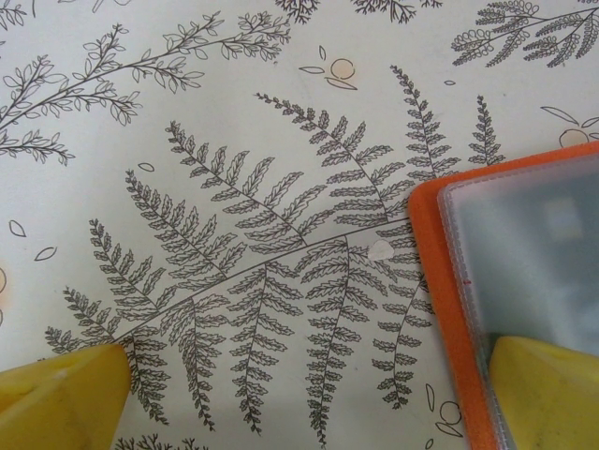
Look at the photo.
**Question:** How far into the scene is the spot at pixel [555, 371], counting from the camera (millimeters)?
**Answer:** 71

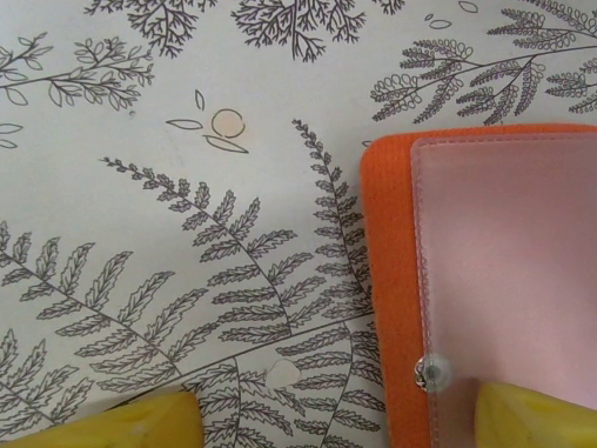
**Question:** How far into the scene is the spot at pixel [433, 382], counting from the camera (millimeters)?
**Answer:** 94

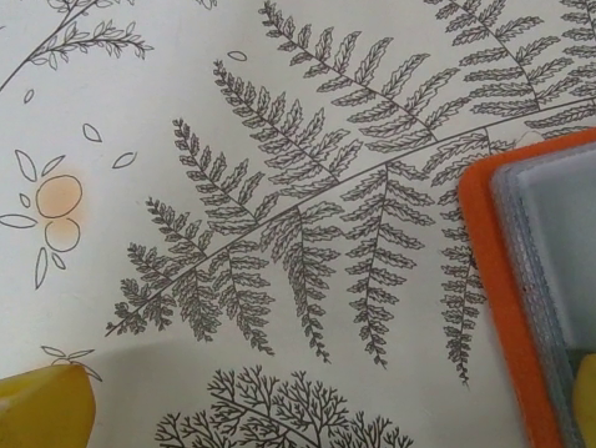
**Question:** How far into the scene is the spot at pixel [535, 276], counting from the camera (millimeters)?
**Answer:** 99

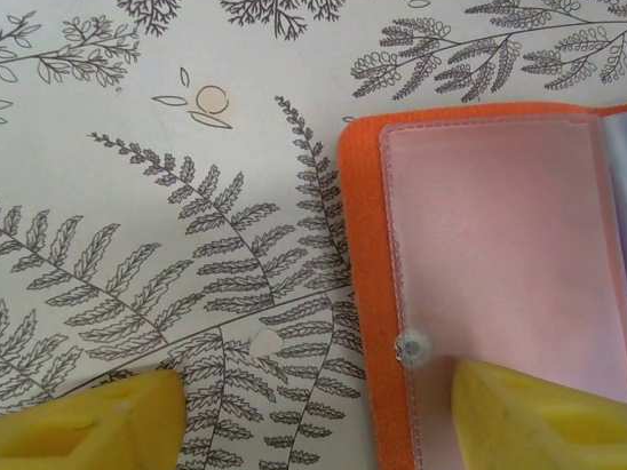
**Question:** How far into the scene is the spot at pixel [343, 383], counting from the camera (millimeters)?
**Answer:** 102

